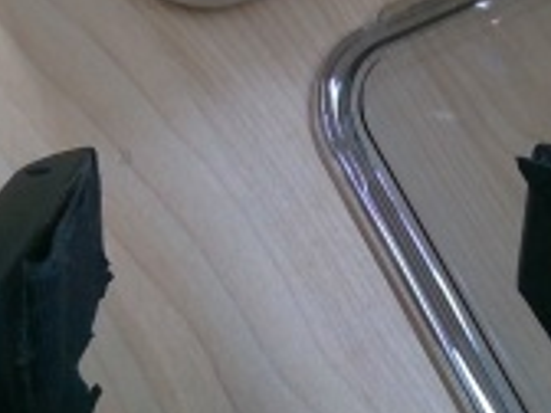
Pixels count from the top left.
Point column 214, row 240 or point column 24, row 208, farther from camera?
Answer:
Point column 214, row 240.
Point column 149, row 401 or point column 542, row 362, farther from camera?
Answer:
Point column 542, row 362.
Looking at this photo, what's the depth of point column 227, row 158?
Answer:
7.7 inches.
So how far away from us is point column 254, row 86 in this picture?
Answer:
8.0 inches.
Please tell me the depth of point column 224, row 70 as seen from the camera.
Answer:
7.9 inches.
